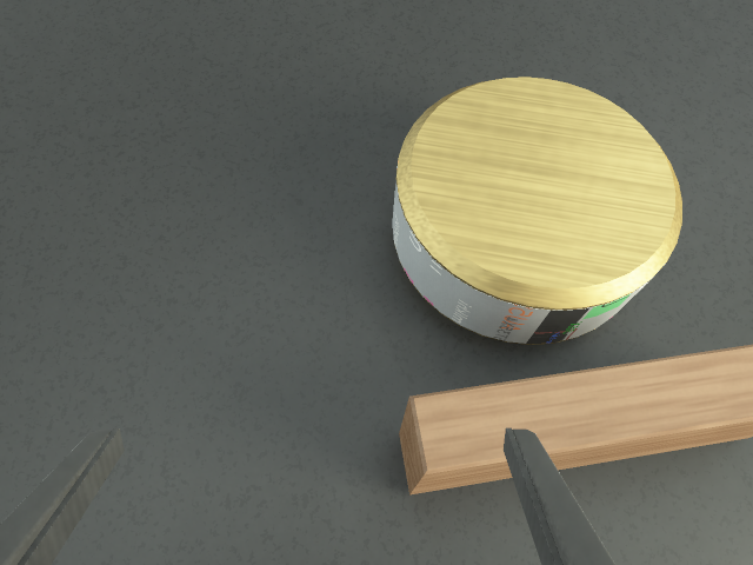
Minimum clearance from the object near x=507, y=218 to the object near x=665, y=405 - 1.9 centimetres
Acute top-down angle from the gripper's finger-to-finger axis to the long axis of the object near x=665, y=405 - 9°
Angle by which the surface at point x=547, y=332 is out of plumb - 0°
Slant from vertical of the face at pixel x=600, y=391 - 90°
